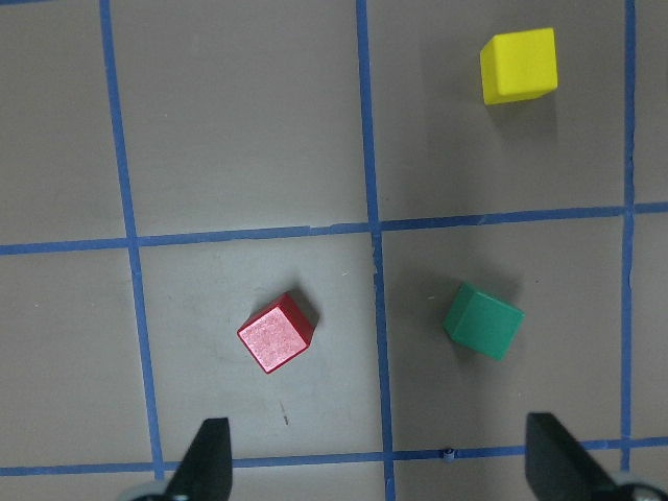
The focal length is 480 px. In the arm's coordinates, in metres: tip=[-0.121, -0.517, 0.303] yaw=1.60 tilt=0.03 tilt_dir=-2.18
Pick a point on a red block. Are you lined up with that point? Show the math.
Red block: pixel (275, 334)
Spot straight below the gripper: (359, 279)
Gap right in the picture ≈ -0.077 m
Gap up in the picture ≈ -0.041 m
Picture right, in the arm's axes = (cos(yaw), sin(yaw)) = (cos(1.60), sin(1.60)) = (-0.029, 1.000)
Picture up, in the arm's axes = (-sin(yaw), cos(yaw)) = (-1.000, -0.029)
Move = gap right · picture right + gap up · picture up = -0.077 · (-0.029, 1.000) + (-0.041) · (-1.000, -0.029) = (0.043, -0.076) m
New position = tip + move = (-0.121, -0.517) + (0.043, -0.076) = (-0.078, -0.593) m
Length of the move = √(0.043² + (-0.076)²) = 0.087 m
Lined up (within 0.02 m)? 0.087 ≥ 0.02, so no
